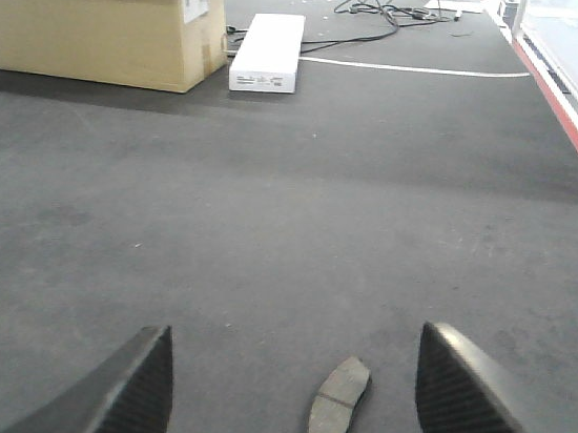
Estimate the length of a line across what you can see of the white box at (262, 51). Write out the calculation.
Physical span ≈ 14.3 cm
Edge pixels: (239, 48), (299, 57)
Span in the image = √((299 - 239)² + (57 - 48)²) = 61 px
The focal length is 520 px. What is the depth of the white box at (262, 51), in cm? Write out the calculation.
Depth = focal length · physical span / span in the image = 520 · 14.3 / 61 = 121.9 cm
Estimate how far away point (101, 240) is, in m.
0.630
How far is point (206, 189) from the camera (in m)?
0.747
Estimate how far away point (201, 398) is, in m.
0.442
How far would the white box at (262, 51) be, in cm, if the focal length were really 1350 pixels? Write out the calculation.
Depth = focal length · physical span / span in the image = 1350 · 14.3 / 61 = 316.5 cm
